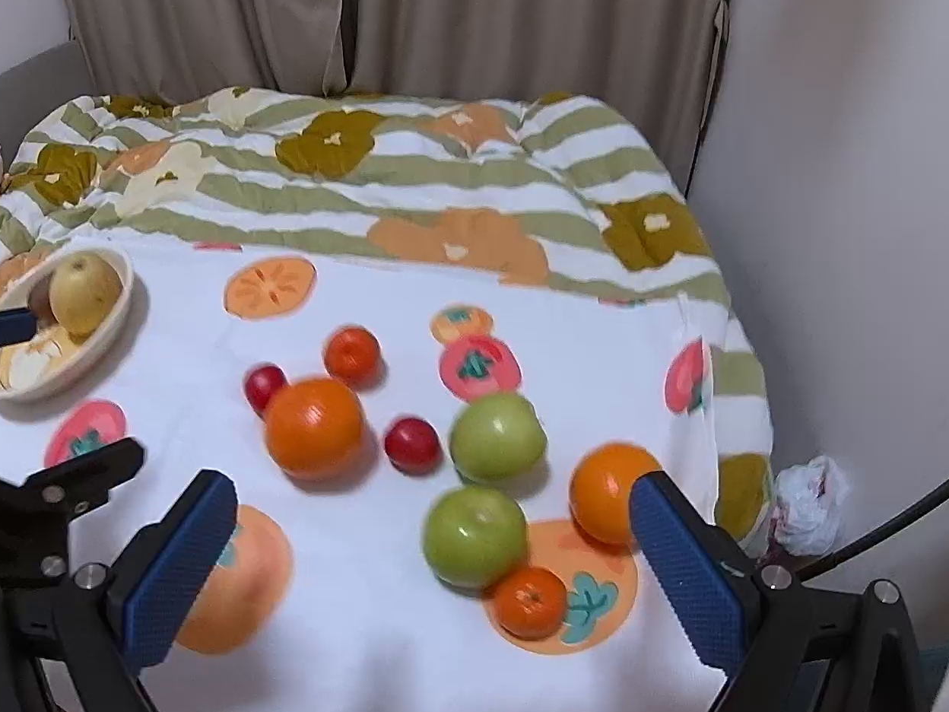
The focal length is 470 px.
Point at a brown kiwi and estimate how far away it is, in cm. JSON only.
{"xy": [40, 299], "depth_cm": 33.1}
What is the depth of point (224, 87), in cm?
125.5
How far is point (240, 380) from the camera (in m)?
0.318
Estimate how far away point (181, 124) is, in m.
1.178
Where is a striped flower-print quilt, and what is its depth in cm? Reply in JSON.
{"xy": [398, 181], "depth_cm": 82.6}
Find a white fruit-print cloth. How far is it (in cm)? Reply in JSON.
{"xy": [352, 622], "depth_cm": 21.1}
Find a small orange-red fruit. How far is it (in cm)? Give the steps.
Location: (353, 354)
Endpoints: (327, 341), (379, 368)
Apparent size = √((379 - 327)² + (368 - 341)²) = 59 px
True size ≈ 3.8 cm
Depth = focal length × true size / apparent size = 470 × 3.8 / 59 = 30.3 cm
